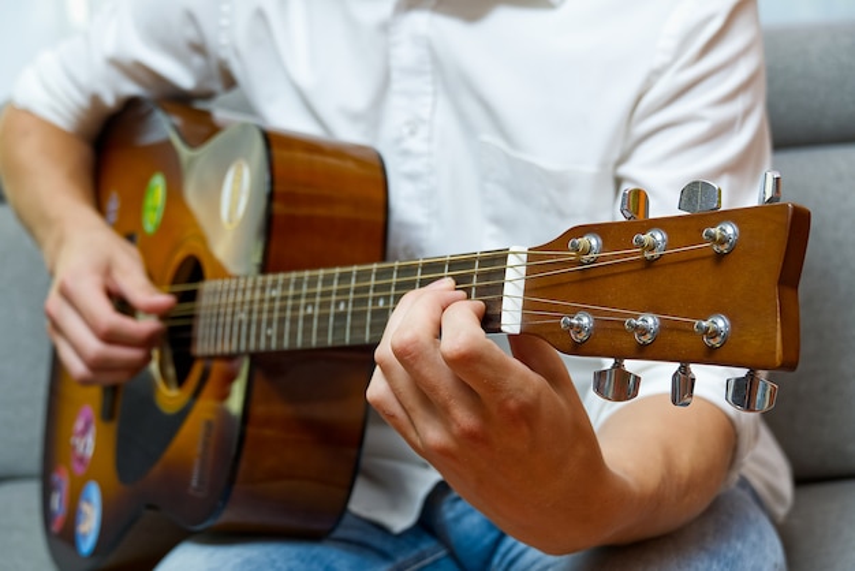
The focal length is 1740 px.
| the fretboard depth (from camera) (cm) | 104.6 |
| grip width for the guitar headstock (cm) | 7.9 |
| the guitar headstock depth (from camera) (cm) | 83.4 |
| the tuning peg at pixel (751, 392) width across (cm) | 1.9 |
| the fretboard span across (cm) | 4.7 |
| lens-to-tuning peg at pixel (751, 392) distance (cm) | 81.8 |
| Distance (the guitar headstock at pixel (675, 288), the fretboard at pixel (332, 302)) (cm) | 27.6 |
